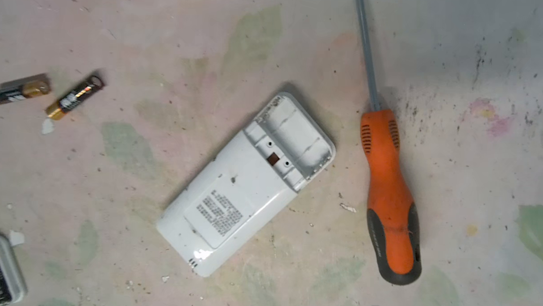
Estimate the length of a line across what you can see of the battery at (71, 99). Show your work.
Real size ≈ 4.7 cm
Edge pixels: (49, 117), (100, 78)
Size in the image = √((100 - 49)² + (117 - 78)²) = 64 px
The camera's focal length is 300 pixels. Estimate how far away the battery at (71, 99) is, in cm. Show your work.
Depth = focal length · real size / size in the image = 300 · 4.7 / 64 = 22.0 cm
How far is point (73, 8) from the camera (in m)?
0.209
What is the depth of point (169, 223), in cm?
20.7
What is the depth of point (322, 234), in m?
0.214
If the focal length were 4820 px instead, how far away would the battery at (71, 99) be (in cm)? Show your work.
Depth = focal length · real size / size in the image = 4820 · 4.7 / 64 = 354.0 cm
